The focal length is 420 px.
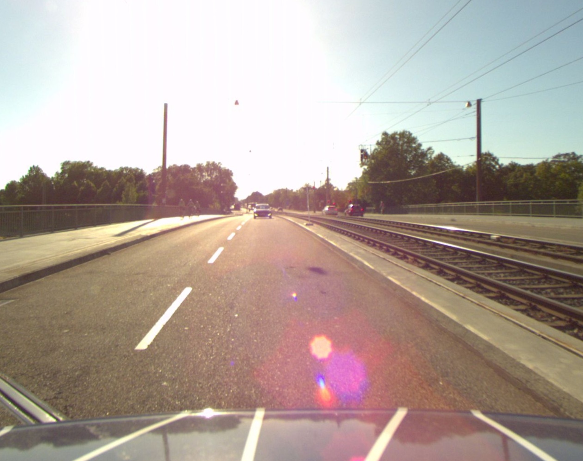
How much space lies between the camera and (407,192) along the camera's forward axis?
69.3 metres

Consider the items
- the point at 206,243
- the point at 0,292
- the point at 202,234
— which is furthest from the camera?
the point at 202,234

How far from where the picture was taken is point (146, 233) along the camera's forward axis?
59.8 feet

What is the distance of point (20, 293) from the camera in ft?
24.7

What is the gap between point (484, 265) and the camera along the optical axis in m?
9.57

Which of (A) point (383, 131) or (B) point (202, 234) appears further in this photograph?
(A) point (383, 131)

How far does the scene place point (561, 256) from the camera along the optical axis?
11.3m

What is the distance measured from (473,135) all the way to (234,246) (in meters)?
35.2

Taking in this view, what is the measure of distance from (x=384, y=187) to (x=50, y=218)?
59.4 m

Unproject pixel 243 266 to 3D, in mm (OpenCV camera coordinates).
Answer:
(-1208, 839, 10287)

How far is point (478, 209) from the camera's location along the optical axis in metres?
41.4

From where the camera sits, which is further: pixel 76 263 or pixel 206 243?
pixel 206 243

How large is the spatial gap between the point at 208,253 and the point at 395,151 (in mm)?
62600

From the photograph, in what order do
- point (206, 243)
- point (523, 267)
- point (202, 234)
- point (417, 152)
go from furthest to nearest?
point (417, 152) → point (202, 234) → point (206, 243) → point (523, 267)

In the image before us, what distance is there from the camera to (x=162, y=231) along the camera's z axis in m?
19.0

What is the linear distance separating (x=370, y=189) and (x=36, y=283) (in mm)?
67630

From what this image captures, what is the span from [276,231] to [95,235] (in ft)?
26.9

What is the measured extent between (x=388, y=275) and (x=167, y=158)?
36.3 metres

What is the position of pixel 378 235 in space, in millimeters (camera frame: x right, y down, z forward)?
(3435, 129, 17359)

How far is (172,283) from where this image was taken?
833 cm

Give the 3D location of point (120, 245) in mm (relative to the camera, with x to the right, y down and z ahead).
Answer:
(-5715, 482, 13614)

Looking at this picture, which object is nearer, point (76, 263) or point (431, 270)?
point (431, 270)

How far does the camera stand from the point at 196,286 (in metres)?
7.92
